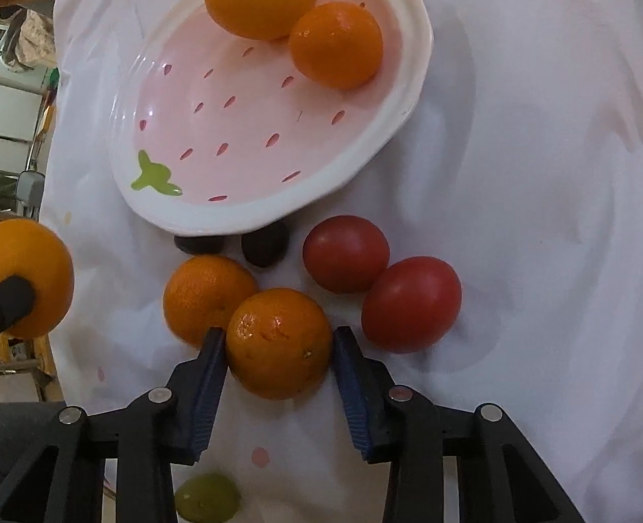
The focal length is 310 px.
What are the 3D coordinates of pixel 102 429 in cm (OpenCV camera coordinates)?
(-5.6, 4.6, 5.9)

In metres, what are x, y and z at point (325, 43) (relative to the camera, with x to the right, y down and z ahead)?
(0.005, -0.089, 0.107)

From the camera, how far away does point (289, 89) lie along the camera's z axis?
0.481ft

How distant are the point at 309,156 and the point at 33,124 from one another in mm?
2700

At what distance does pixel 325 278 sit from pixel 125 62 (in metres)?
0.247

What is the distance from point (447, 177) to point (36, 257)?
0.573ft

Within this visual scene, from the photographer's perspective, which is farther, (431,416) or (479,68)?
(479,68)

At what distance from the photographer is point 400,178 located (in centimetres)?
11.9

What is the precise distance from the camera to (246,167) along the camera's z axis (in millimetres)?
150

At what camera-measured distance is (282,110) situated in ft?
0.484

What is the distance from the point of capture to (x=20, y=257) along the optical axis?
0.088 m

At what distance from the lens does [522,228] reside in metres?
0.097

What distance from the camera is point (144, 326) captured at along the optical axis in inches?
6.33

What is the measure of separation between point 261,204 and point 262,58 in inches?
3.91

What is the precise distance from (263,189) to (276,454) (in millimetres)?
120

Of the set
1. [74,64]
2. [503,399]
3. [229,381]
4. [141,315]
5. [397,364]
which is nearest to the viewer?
[503,399]

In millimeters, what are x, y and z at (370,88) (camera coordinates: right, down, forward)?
(24, -76, 123)

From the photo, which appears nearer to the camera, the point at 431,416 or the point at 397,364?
the point at 431,416

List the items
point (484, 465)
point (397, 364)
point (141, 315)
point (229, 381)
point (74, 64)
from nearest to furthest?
point (484, 465) < point (397, 364) < point (229, 381) < point (141, 315) < point (74, 64)

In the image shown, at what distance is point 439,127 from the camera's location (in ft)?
0.365

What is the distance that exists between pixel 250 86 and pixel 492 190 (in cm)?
13.8

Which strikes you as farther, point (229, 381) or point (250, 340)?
point (229, 381)

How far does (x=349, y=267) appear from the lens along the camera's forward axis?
11.1cm
